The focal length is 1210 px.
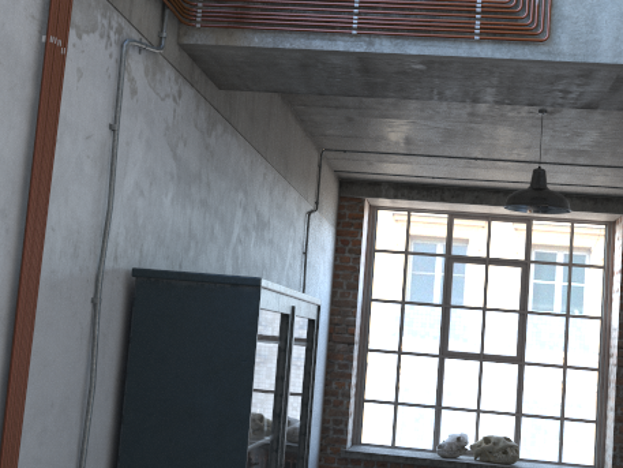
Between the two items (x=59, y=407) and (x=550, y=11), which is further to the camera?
(x=550, y=11)

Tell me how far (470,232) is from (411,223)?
73 cm

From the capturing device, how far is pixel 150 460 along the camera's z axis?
5.13 metres

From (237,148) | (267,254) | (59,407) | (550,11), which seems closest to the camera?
(59,407)

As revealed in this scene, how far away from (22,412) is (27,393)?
0.53 ft

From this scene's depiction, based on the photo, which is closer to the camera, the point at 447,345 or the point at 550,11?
the point at 550,11

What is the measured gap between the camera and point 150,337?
5174mm

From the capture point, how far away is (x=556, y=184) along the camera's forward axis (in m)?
13.0

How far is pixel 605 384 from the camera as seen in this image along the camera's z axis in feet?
46.7

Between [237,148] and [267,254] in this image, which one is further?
[267,254]

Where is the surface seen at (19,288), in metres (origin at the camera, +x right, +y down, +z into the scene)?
(-0.94, 0.17, 3.87)

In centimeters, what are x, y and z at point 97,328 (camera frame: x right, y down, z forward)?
(-85, 37, 477)

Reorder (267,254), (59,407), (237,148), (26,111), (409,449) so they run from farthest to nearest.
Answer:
(409,449), (267,254), (237,148), (59,407), (26,111)

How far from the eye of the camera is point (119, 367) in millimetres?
5247

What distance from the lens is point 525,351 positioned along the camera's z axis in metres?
14.5

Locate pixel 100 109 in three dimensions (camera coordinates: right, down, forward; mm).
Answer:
(-827, -485, 4688)

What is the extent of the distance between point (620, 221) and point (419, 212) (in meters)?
2.37

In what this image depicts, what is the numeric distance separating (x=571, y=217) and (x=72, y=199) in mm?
10646

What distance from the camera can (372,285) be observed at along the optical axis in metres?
14.7

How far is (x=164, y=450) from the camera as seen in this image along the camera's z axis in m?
5.12

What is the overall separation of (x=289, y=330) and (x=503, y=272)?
28.6 feet

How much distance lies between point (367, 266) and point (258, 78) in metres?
8.31

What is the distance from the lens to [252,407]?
17.6 ft
